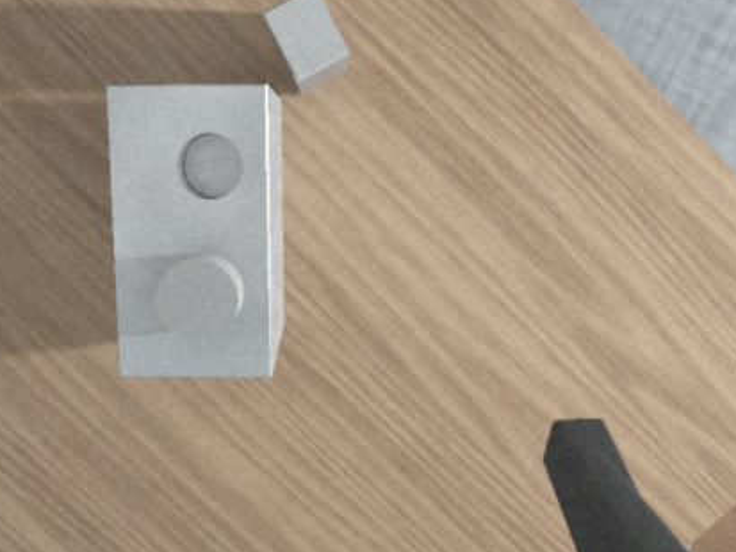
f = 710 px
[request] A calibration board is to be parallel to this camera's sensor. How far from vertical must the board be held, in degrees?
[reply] 79 degrees
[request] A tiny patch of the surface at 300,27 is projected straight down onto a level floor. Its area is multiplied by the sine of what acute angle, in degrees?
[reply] 90 degrees
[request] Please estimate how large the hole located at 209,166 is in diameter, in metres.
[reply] 0.021 meters
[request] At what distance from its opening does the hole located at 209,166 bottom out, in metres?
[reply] 0.012 meters
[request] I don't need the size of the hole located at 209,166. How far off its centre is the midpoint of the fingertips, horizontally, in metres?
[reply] 0.048 meters
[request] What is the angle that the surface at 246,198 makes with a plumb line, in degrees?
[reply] 90 degrees
